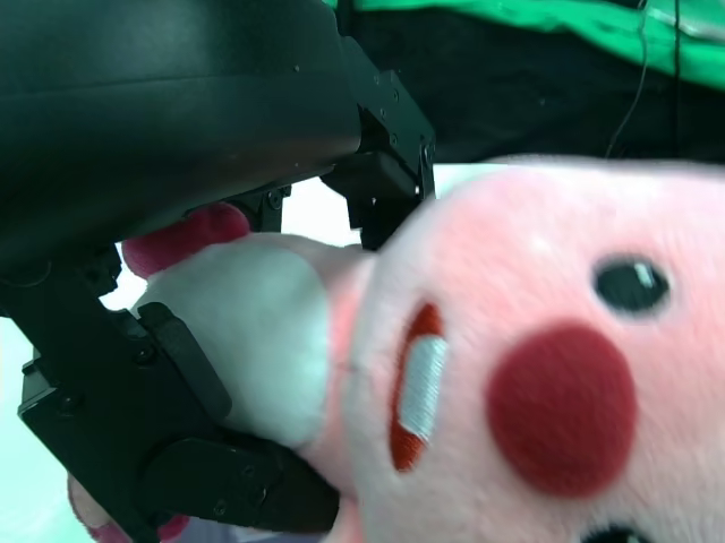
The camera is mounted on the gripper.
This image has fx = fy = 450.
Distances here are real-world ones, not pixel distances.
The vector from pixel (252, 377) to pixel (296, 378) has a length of 0.8 cm.
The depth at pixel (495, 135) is 70.2 cm.
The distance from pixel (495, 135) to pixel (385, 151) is 65.0 cm.
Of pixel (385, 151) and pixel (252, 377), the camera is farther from pixel (385, 151).
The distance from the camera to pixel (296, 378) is 8.2 cm.
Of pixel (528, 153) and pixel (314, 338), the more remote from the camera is pixel (528, 153).
